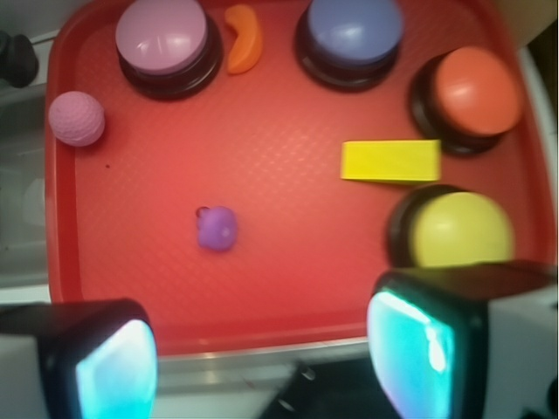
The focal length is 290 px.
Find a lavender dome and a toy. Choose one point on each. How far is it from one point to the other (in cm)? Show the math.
Lavender dome: at (162, 35), depth ~ 20.5 cm
Toy: at (216, 228), depth ~ 20.1 cm
Difference across the image ~ 14.8 cm
Depth difference = 20.5 - 20.1 = 0.4 cm
Total distance = sqrt(difference across the image**2 + depth difference**2) = sqrt(14.8**2 + 0.4**2) = 14.8 cm
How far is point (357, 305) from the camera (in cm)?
21.7
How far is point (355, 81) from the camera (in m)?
0.226
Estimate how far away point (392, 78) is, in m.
0.234
